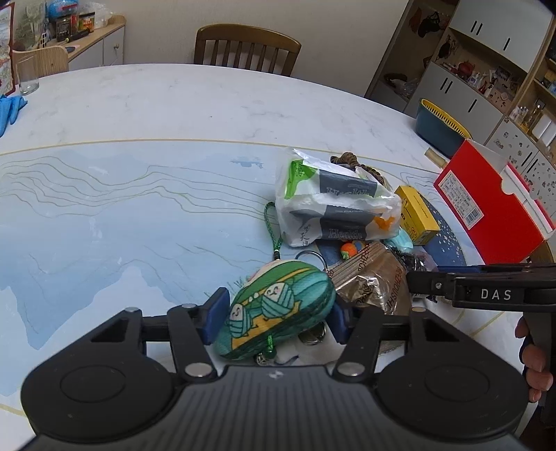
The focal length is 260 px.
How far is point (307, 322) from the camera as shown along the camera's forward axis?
12.0 cm

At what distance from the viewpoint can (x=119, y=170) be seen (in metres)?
0.23

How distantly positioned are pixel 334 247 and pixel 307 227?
4.5 cm

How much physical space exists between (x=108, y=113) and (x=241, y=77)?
0.28 metres

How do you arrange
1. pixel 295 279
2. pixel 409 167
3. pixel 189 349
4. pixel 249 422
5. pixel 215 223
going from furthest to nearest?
1. pixel 409 167
2. pixel 215 223
3. pixel 295 279
4. pixel 189 349
5. pixel 249 422

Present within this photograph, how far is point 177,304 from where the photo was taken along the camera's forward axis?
17.2cm

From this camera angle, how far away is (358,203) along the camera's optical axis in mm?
199

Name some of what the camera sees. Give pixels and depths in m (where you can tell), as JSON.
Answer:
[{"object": "glass", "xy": [27, 78]}, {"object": "wooden chair", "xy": [248, 35], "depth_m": 0.874}, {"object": "green plush charm", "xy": [278, 309], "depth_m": 0.117}]

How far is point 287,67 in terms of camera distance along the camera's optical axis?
101.9 centimetres

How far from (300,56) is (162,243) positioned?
1.25 metres

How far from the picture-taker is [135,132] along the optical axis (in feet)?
0.91

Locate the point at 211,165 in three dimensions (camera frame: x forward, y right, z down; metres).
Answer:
(0.273, -0.069, -0.072)

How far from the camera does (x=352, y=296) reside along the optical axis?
0.549ft

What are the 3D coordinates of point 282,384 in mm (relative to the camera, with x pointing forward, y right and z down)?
(54, 2, 37)

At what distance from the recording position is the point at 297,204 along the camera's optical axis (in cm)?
19.7

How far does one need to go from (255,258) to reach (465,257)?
309 mm

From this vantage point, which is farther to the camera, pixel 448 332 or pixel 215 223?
pixel 215 223

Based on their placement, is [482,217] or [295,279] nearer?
[295,279]
